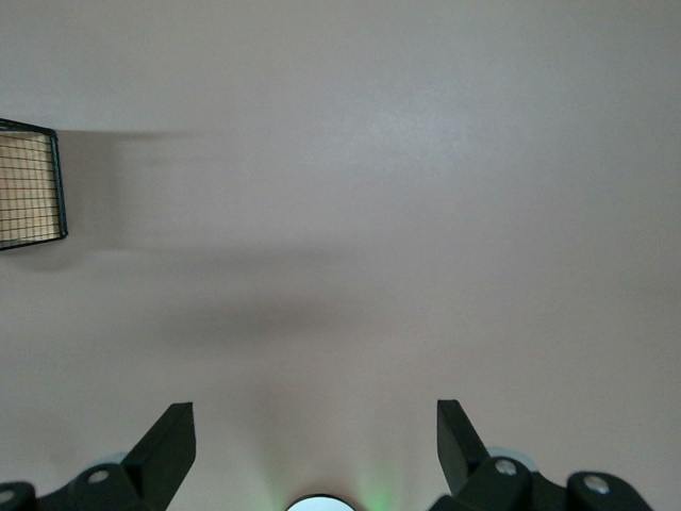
**Question:** distance from camera to the point at (x=422, y=227)? Reply in plain English.
**Answer:** The estimated depth of the point at (x=422, y=227) from the camera is 61.4 cm.

**Question:** Does the point at (x=243, y=262) lie beyond 50 cm of the camera?
**Answer:** Yes

**Question:** camera distance: the point at (x=192, y=458) less than the point at (x=494, y=406)?
**Answer:** Yes

**Question:** Tell me the distance from the camera to the point at (x=401, y=415). Reply in plain English.
**Answer:** The distance from the camera to the point at (x=401, y=415) comes out to 67.0 cm.

**Question:** How far from the camera would you say the point at (x=393, y=227) is? Reply in plain English.
**Answer:** The photo places the point at (x=393, y=227) at a depth of 61.4 cm.

**Question:** What's the camera's distance to the point at (x=661, y=37)? Reply in plain English.
**Answer:** The camera sees the point at (x=661, y=37) at a depth of 56.5 cm.

